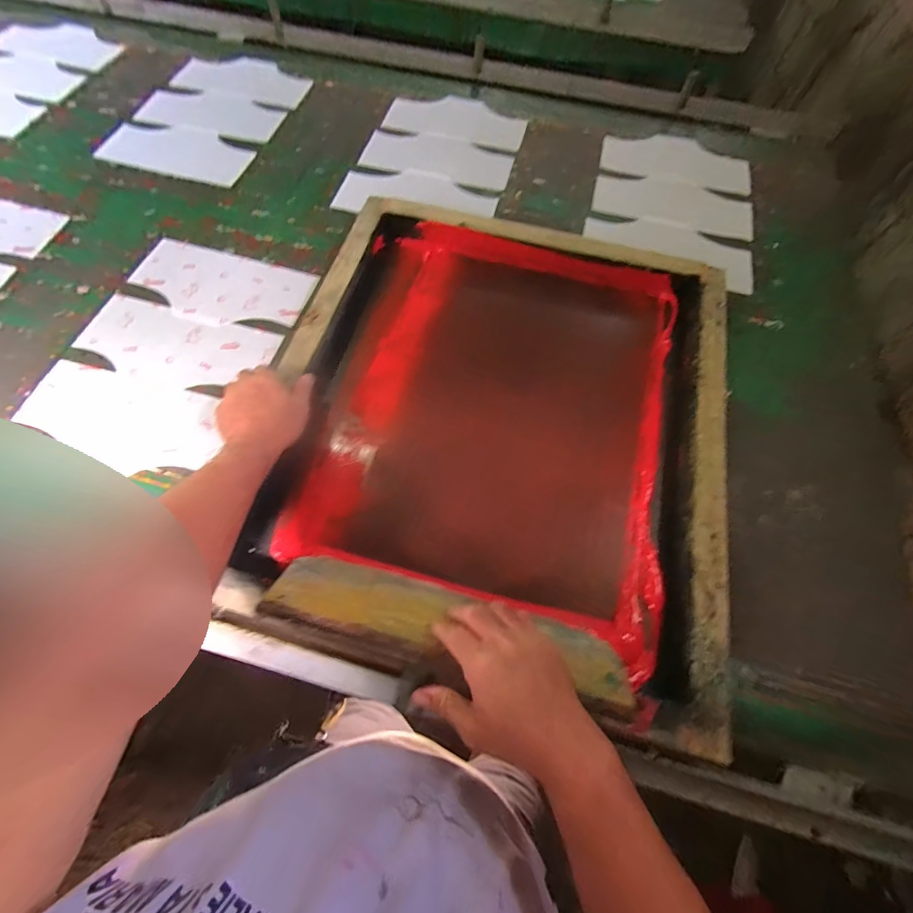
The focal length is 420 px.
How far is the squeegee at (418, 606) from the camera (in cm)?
45.9
